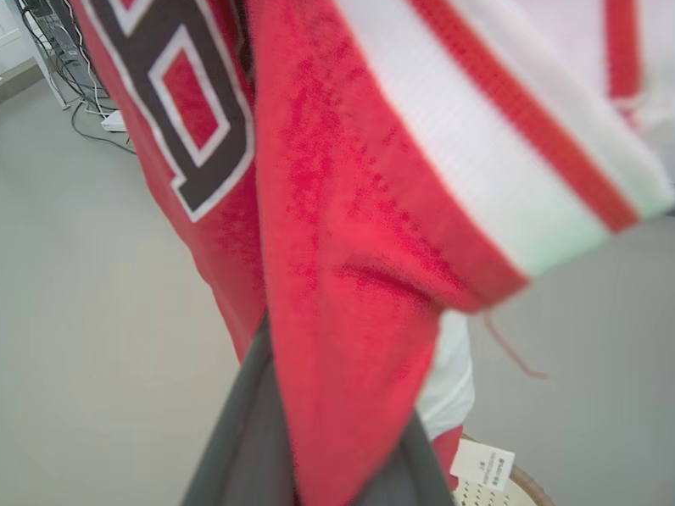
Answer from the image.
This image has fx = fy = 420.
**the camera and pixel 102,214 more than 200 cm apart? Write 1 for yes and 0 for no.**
0

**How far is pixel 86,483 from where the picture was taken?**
57.9 cm

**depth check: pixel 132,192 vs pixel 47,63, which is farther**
pixel 47,63

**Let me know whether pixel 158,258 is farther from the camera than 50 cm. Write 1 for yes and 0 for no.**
1

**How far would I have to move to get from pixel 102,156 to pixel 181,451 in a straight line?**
109.6 cm

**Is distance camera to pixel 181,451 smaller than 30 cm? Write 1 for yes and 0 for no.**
0

